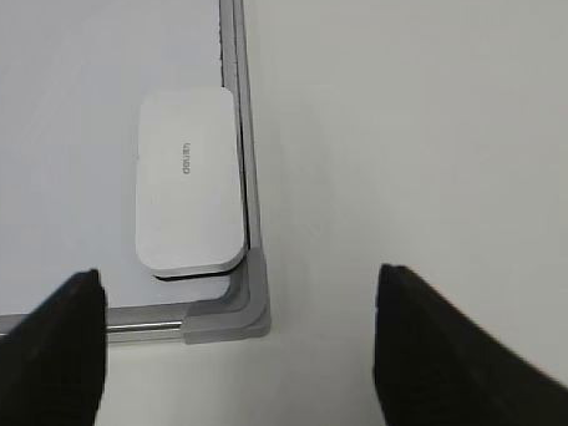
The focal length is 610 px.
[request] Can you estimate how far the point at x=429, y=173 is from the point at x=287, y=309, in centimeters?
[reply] 12.7 cm.
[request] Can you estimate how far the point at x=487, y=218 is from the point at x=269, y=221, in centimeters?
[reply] 12.7 cm.
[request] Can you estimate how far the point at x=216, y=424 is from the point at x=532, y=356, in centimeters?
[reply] 16.1 cm.
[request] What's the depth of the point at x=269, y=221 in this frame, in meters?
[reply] 0.368 m.
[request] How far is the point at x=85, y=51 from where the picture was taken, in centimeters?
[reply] 43.9 cm.
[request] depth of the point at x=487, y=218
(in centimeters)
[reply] 36.8 cm.
